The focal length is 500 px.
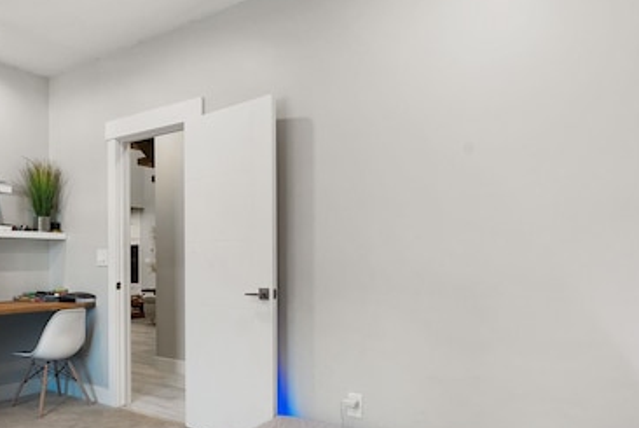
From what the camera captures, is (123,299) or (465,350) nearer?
(465,350)

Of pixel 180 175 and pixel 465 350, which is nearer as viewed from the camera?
pixel 465 350

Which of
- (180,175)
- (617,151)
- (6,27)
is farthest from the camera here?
(180,175)

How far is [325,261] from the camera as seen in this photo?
9.59 feet

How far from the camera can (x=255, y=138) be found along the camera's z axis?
295cm

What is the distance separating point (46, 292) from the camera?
13.1 feet

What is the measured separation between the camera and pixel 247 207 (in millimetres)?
2974

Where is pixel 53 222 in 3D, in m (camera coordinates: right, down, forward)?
(-2.35, 0.07, 4.10)

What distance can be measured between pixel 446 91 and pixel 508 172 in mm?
505

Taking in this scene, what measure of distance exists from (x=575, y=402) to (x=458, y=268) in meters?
0.74

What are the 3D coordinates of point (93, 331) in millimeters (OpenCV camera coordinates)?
(-1874, 966, 3818)

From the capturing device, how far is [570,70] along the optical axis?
95.8 inches

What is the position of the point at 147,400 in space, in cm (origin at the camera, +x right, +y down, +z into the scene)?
(-140, 152, 378)

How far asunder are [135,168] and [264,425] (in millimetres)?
7146

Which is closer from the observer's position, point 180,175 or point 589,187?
point 589,187

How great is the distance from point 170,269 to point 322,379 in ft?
9.41

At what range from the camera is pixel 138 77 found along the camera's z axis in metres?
3.73

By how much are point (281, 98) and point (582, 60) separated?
1.49 metres

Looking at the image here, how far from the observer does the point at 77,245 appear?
13.2 feet

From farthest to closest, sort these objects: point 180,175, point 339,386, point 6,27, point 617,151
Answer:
point 180,175
point 6,27
point 339,386
point 617,151

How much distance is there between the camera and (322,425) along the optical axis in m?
2.61

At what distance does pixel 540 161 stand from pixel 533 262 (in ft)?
1.47

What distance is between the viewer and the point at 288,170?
3.08 meters
